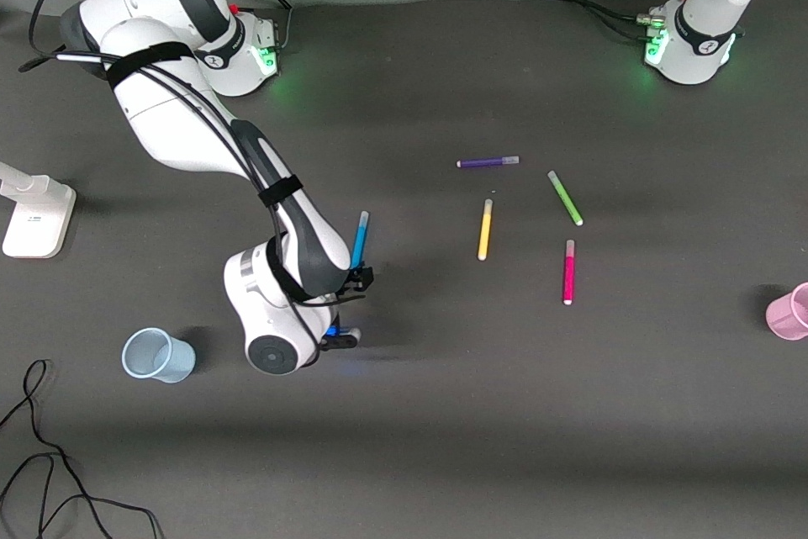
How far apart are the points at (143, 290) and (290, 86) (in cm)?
54.9
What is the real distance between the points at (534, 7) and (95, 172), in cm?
107.2
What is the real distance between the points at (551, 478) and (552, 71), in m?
0.86
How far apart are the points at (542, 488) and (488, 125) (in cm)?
73.6
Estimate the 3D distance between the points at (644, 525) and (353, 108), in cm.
101.1
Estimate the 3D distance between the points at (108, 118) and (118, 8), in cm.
68.3
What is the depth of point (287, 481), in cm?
97.6
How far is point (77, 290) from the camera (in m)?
1.12
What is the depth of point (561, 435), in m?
0.98
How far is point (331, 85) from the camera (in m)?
1.27
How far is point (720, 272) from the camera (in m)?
1.07
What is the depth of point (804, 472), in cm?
94.2
